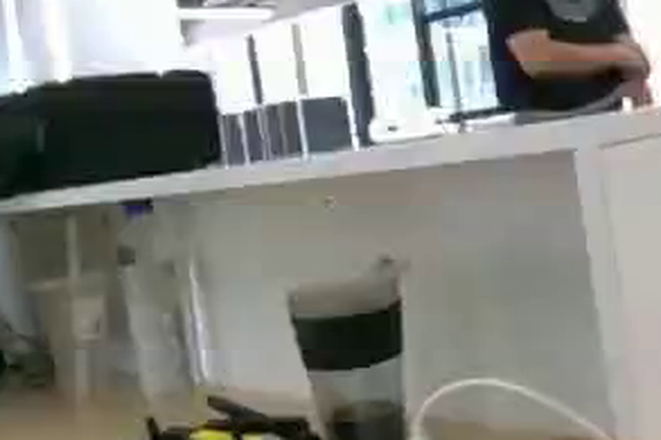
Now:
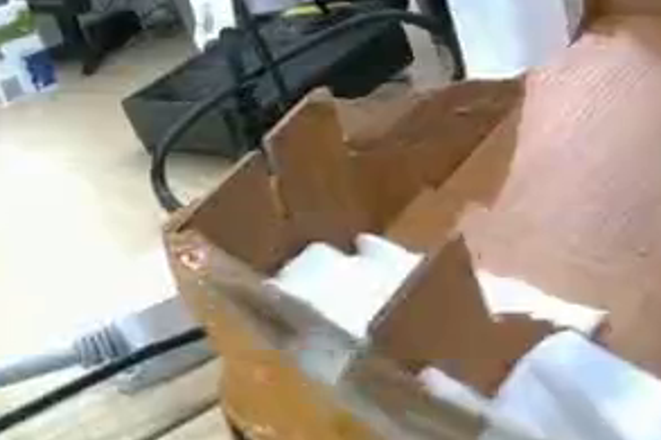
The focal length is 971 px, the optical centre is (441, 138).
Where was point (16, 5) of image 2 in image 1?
out of view
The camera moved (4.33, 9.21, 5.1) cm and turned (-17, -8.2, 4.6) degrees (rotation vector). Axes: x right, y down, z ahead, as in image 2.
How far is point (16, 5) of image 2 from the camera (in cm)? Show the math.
Match in image 1: out of view, so can't triangulate
Estimated depth ≈ 97.9 cm
